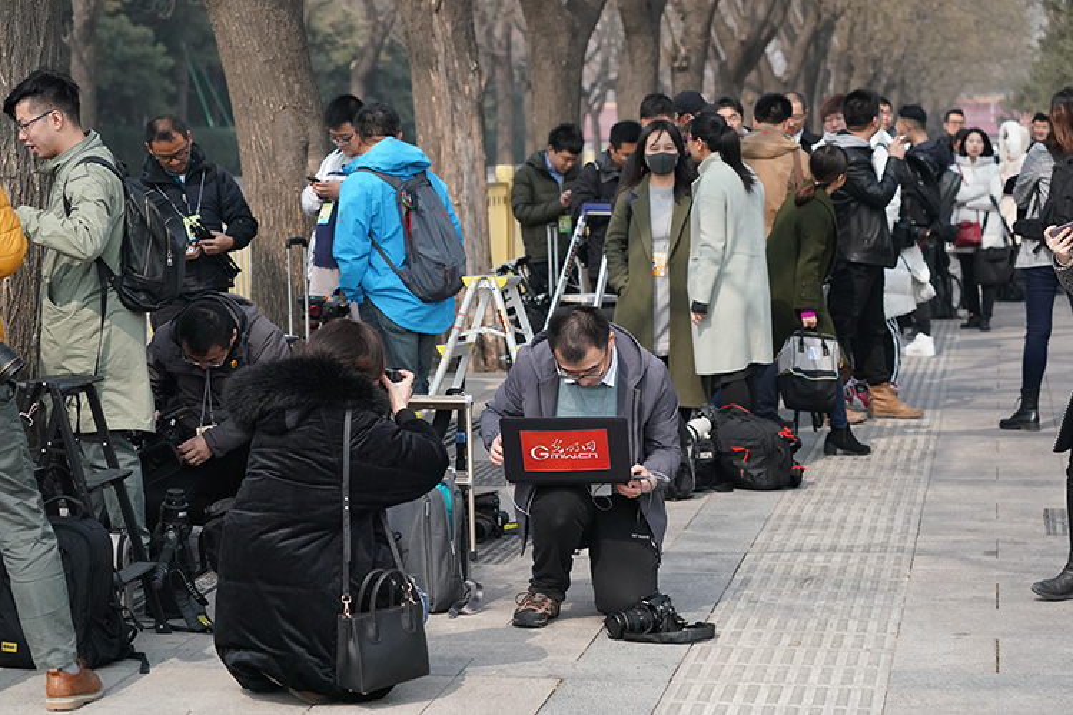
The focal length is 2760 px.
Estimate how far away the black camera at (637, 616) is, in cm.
974.2
